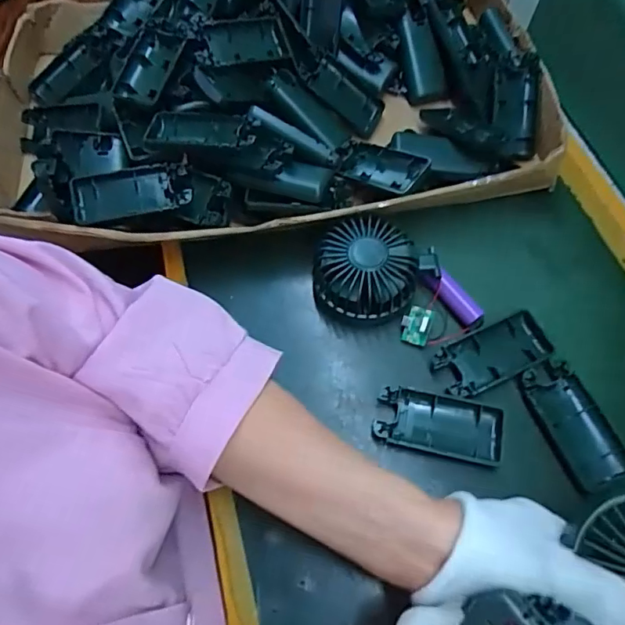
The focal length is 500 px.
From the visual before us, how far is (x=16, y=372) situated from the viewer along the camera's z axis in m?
0.243

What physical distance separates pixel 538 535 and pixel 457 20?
0.489 metres

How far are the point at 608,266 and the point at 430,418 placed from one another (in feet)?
0.720

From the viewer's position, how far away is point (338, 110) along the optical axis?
0.499 metres

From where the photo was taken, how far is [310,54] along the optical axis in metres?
0.485

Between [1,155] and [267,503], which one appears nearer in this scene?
[267,503]

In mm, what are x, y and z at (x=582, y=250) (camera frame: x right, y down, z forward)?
(243, -56, 453)

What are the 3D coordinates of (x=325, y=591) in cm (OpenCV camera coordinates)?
(0.9, 18.5, 33.3)

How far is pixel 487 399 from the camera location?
38.3 cm

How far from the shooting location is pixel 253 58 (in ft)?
1.553

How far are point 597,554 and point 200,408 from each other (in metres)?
0.237

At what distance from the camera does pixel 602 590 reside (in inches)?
10.27

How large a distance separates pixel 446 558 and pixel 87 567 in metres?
0.177

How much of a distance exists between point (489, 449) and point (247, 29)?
0.437 meters

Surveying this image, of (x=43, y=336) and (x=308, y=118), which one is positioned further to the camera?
(x=308, y=118)

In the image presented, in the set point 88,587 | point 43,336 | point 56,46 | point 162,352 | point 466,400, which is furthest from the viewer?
point 56,46

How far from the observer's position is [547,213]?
1.549 ft

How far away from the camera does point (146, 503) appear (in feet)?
0.908

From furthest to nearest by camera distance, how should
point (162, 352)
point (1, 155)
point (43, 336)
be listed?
point (1, 155) → point (162, 352) → point (43, 336)

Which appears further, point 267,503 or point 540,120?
point 540,120

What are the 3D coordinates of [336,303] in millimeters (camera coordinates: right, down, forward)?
(20, -7, 414)

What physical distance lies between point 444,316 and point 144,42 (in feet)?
1.237

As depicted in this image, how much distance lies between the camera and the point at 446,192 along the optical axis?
1.399 ft
